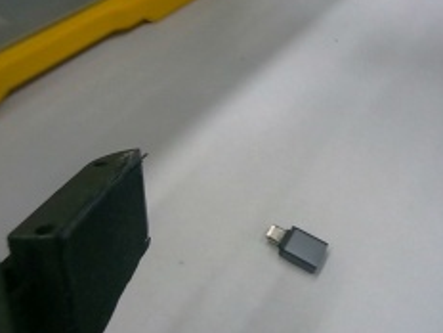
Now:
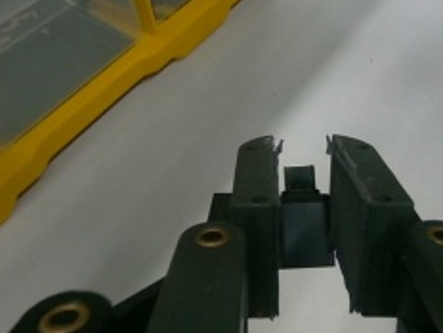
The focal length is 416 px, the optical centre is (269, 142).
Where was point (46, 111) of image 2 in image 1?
[11, 43]
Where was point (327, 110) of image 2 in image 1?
[292, 76]
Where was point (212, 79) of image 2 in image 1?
[182, 42]
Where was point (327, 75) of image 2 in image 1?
[293, 49]
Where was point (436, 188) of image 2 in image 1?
[391, 147]
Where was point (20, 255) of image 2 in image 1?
out of view
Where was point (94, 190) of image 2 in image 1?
[52, 125]
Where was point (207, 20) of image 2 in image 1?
out of view
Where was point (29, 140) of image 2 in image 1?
out of view
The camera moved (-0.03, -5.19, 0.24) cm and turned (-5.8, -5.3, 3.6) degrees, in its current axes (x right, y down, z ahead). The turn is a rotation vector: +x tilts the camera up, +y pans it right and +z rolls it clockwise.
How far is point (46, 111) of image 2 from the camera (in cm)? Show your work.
Match in image 1: (11, 43)
Lens distortion: small
Without the rotation = (11, 43) rotated by (5.8, 5.3, -3.6) degrees = (49, 19)
Disparity in y = 19 - 111 = -92 px
Pixels from centre = 19 - 142 = -123 px
Depth = (focal length * move down - pixels from centre * move ahead) / disparity = (416 * (-5.19) - (-123) * 0.24) / (-92) = (-2159.04 - (-29.52)) / (-92) = -2129.52 / (-92) = 23.1 cm
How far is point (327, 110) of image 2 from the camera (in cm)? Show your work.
Match in image 1: (292, 76)
Lens distortion: small
Without the rotation = (292, 76) rotated by (5.8, 5.3, -3.6) degrees = (326, 29)
Disparity in y = 29 - 110 = -81 px
Pixels from centre = 29 - 142 = -113 px
Depth = (focal length * move down - pixels from centre * move ahead) / disparity = (416 * (-5.19) - (-113) * 0.24) / (-81) = (-2159.04 - (-27.12)) / (-81) = -2131.92 / (-81) = 26.3 cm
